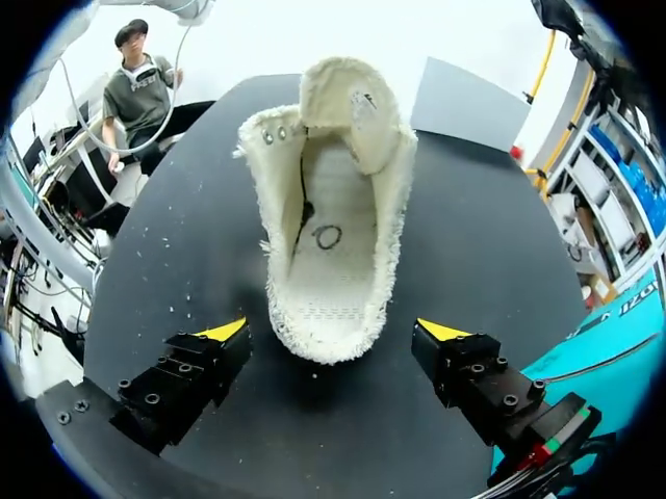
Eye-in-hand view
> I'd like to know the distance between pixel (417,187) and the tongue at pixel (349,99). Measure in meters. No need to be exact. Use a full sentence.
The actual distance between pixel (417,187) and the tongue at pixel (349,99) is close to 0.14 meters.
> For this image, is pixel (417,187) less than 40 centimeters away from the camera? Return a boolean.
True
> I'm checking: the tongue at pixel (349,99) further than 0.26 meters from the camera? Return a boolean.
False
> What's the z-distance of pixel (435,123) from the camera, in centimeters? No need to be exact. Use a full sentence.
From the lens, pixel (435,123) is about 31 centimeters away.
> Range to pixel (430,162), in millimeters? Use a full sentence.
The camera is separated from pixel (430,162) by 270 millimeters.
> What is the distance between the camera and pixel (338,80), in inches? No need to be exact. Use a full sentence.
Along the camera's viewing axis, pixel (338,80) is 5 inches out.
